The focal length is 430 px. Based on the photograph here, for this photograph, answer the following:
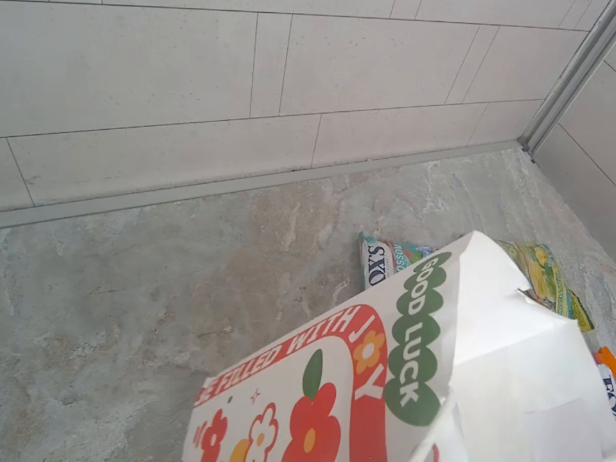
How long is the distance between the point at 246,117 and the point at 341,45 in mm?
137

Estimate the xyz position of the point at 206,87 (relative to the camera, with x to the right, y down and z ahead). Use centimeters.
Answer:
(-10.4, -14.2, 49.2)

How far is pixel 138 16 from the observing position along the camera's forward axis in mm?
420

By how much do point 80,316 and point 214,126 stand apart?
0.235 meters

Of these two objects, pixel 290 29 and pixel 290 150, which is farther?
pixel 290 150

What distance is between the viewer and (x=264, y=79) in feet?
1.675

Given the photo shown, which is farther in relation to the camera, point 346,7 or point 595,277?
point 595,277

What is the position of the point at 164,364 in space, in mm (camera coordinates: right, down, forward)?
(-129, 118, 426)

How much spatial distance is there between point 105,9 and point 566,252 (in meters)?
0.647

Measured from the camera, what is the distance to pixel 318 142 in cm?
61.6

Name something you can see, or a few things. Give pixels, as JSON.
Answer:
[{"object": "white cord handle", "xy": [427, 444]}]

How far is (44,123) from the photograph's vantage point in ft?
1.526

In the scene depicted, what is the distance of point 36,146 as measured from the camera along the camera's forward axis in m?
0.481

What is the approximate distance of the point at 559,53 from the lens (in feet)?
2.200

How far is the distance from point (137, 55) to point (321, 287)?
28.4 cm

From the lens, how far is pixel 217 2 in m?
0.432

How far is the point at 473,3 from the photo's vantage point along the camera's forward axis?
0.536 metres

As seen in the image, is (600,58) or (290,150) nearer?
(290,150)
